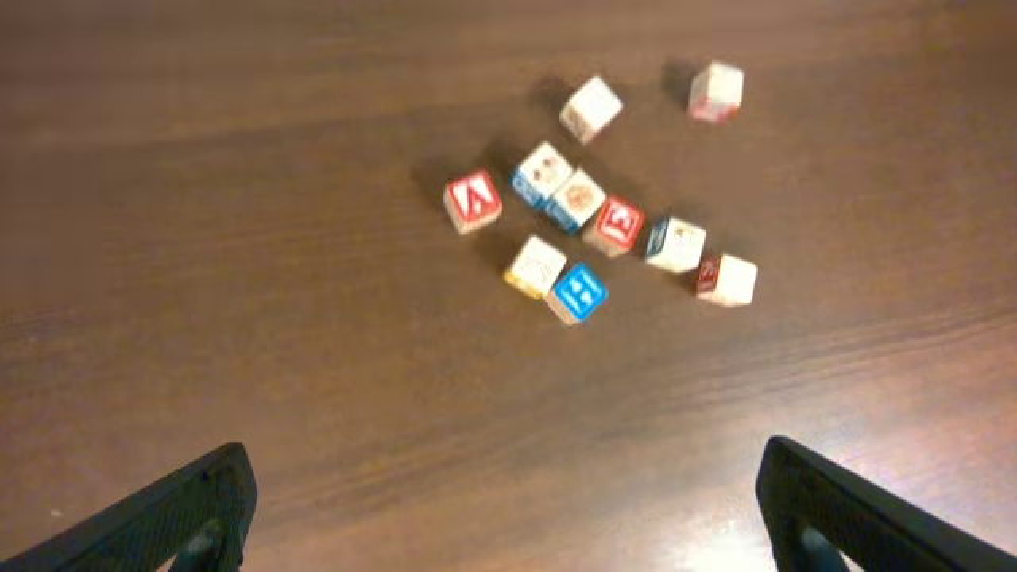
| the blue block at pixel <580, 291> range from camera | 36 centimetres |
| the blue block at pixel <580, 291> aperture needed | 3 centimetres |
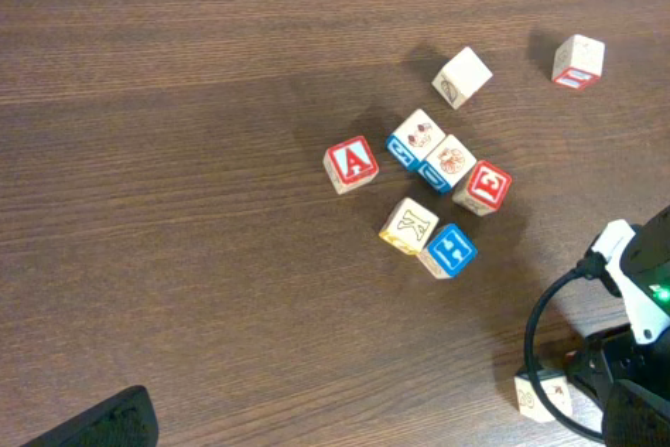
| the blue block at pixel <453, 251> range from camera | 35 centimetres |
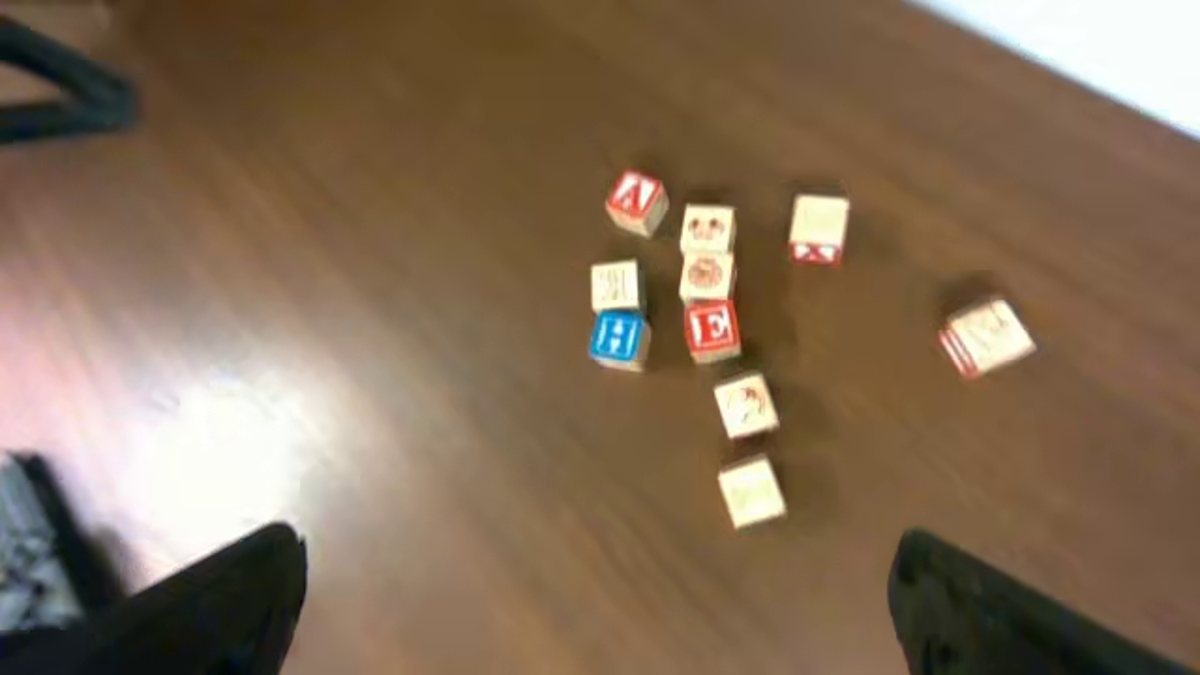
| the blue block range from camera | 39 centimetres |
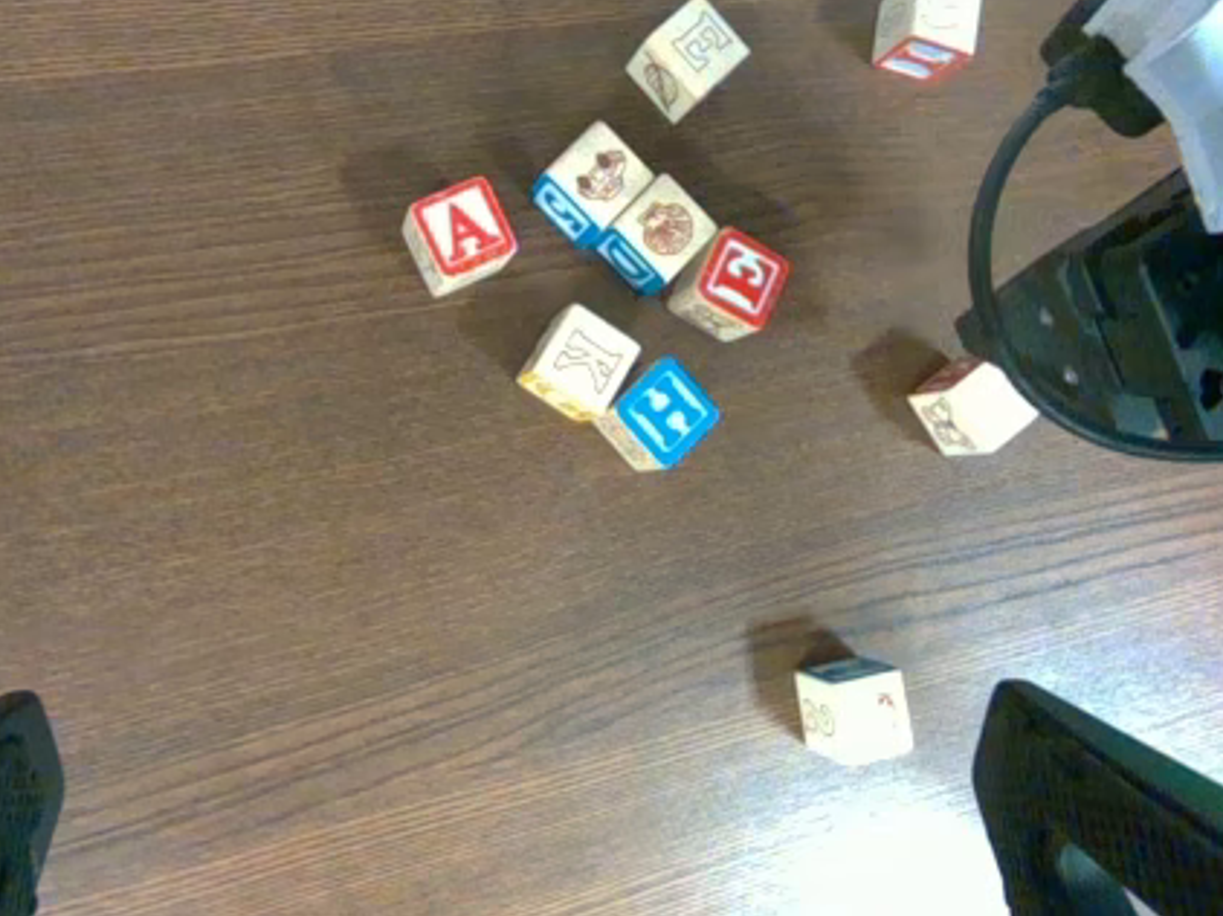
| the blue block at pixel <668, 410> range from camera | 35 centimetres |
